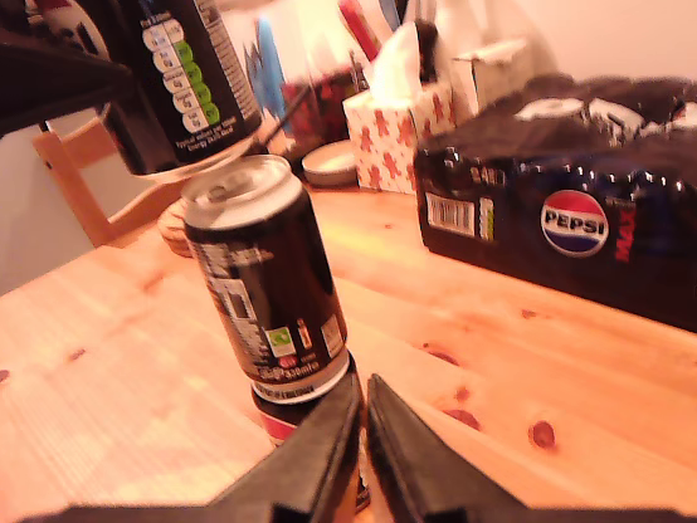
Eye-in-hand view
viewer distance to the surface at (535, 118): 56.4 cm
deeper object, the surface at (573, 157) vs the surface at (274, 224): the surface at (573, 157)
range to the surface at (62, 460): 46.6 cm
